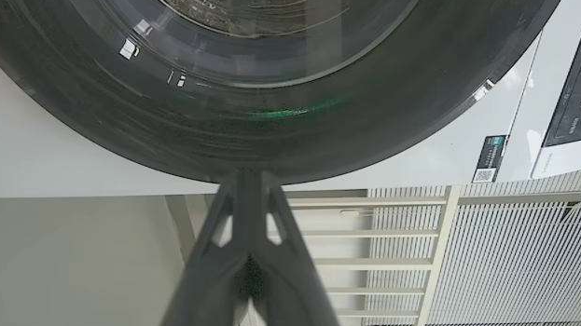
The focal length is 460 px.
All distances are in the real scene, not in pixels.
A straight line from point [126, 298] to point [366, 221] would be 1.04 meters long.
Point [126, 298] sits 1.31 meters from the camera.
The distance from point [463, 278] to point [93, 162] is 1.98 meters.
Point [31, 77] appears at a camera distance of 0.39 meters.
